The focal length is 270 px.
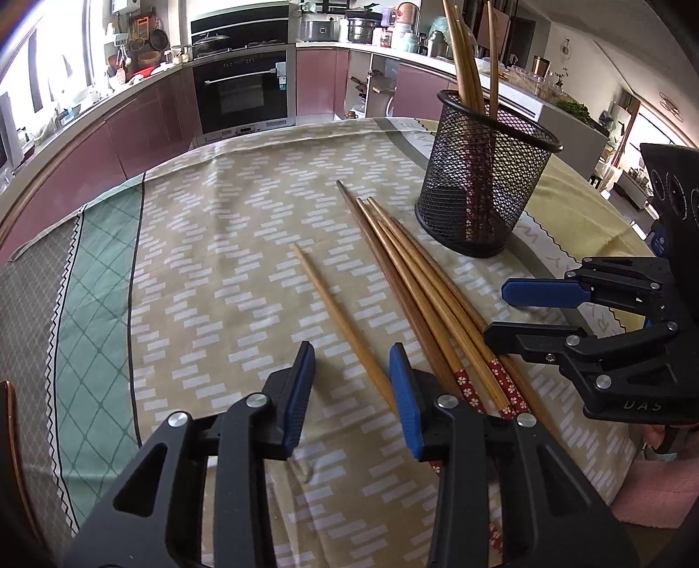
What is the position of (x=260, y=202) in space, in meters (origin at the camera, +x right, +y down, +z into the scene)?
(-0.071, -0.064, 0.197)

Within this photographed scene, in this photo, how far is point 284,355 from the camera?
0.414 ft

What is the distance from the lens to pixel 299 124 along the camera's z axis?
204.2 cm

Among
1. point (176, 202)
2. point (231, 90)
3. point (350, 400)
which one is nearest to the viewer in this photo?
point (350, 400)

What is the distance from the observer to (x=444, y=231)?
0.582 ft

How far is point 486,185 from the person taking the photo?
0.456ft

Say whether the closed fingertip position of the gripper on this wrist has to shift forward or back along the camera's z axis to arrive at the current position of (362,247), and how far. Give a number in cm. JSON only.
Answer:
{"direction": "forward", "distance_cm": 4.4}

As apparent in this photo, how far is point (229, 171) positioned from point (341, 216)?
0.391 ft

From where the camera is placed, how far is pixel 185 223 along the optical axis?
0.175m

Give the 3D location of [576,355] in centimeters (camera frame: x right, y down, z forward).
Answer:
(9.2, 2.9, 7.8)

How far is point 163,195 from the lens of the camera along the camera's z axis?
192mm

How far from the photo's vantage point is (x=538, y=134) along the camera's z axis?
0.455 feet

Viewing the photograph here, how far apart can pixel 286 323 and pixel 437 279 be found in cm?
9.1

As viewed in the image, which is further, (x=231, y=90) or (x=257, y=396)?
(x=231, y=90)

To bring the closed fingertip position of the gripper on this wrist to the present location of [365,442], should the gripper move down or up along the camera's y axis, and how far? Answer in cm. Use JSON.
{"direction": "down", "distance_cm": 3.5}

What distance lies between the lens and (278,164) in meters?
0.230

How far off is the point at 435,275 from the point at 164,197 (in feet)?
0.767

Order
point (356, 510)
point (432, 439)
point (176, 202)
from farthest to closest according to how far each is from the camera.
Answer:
point (176, 202)
point (356, 510)
point (432, 439)

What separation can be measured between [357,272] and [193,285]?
0.102 meters

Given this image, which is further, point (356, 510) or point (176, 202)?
point (176, 202)

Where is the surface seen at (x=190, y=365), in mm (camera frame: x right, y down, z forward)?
(-82, 42, 116)

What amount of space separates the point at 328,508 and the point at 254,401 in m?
0.061

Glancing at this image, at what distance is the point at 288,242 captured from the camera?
0.564 ft

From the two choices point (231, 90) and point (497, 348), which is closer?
point (497, 348)

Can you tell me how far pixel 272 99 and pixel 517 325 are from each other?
237.5 centimetres

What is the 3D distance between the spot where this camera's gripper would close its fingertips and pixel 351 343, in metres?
0.005

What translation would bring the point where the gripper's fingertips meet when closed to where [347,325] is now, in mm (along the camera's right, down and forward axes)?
(-1, -13, 8)
